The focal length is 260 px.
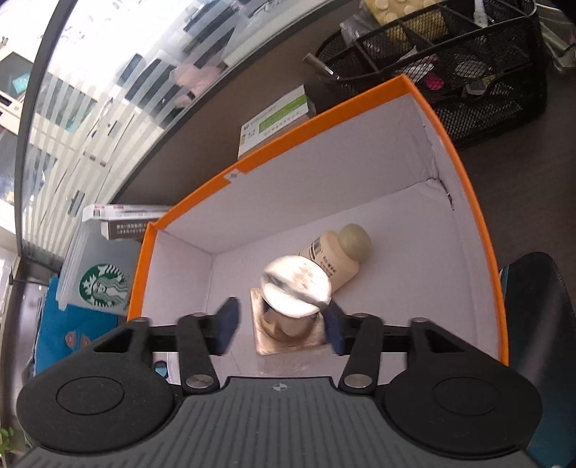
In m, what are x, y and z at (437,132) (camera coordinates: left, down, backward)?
(-0.071, -0.047, -0.097)

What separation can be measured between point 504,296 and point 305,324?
135 mm

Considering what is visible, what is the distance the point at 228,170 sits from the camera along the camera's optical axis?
19.8cm

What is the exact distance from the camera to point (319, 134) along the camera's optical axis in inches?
6.32

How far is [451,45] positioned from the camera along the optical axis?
0.119 meters

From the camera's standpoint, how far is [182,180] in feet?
1.230

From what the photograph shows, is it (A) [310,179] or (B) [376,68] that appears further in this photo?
(A) [310,179]

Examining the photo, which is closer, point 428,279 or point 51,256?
point 428,279

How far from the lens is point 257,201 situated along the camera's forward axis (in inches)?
8.99

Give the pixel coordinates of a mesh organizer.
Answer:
[468,72]

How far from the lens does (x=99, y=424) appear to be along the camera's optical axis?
0.112 feet

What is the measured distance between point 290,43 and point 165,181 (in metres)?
0.268

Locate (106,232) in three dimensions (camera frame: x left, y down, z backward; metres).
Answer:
(0.222, -0.009, -0.297)

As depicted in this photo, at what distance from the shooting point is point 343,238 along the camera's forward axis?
0.615ft

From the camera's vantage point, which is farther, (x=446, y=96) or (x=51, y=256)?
(x=51, y=256)

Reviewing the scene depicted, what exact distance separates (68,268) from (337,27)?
1.342 ft

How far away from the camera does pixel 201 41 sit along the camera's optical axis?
0.204 metres

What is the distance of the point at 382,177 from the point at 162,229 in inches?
8.99
